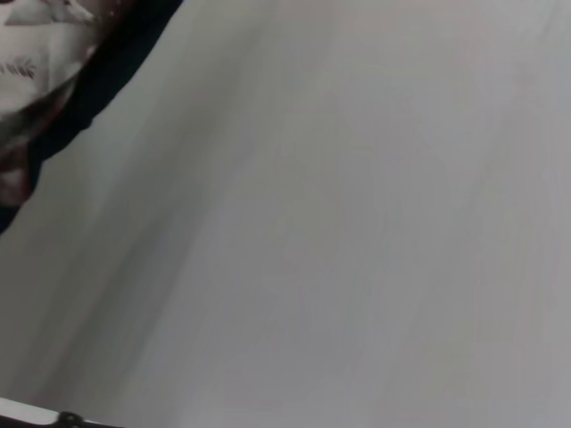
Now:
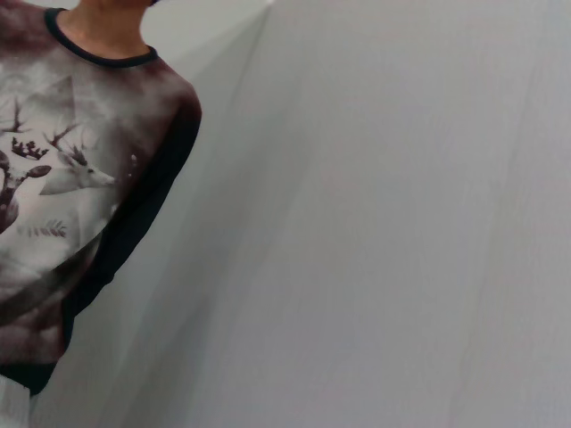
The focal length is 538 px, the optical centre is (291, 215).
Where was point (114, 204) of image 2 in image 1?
[91, 46]
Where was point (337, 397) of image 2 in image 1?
[308, 277]
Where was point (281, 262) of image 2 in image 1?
[266, 138]
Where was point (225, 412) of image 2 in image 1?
[191, 280]
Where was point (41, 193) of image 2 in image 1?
[7, 23]
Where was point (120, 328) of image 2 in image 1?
[90, 188]
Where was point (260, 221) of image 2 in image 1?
[248, 93]
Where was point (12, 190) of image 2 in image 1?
out of view
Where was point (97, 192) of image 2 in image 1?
[73, 29]
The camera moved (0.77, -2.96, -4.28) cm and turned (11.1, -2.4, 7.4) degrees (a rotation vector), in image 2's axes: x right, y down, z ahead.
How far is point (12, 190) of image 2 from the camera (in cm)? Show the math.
Same point in image 1: out of view, so can't triangulate
Depth: about 76.9 cm
